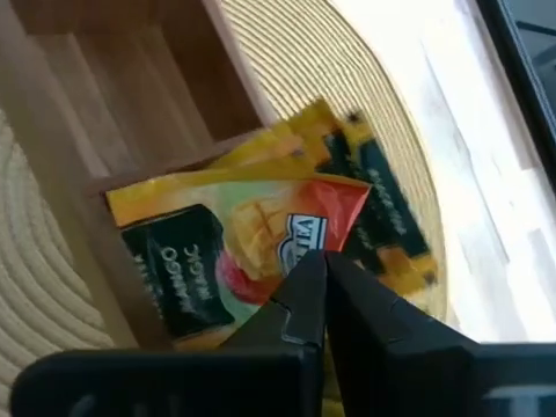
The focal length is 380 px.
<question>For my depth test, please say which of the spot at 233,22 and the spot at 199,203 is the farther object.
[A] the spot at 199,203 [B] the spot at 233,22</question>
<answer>B</answer>
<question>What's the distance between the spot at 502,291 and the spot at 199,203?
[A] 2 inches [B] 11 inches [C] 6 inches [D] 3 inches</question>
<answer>B</answer>
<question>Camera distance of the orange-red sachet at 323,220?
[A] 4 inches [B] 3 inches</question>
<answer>A</answer>
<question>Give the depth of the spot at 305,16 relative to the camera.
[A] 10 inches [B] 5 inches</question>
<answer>A</answer>
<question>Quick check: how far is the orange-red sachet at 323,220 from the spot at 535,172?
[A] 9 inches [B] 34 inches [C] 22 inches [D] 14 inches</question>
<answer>D</answer>
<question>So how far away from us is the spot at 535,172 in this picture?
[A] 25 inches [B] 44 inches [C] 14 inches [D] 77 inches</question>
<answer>C</answer>
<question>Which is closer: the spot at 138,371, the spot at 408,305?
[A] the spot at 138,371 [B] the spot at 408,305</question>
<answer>A</answer>
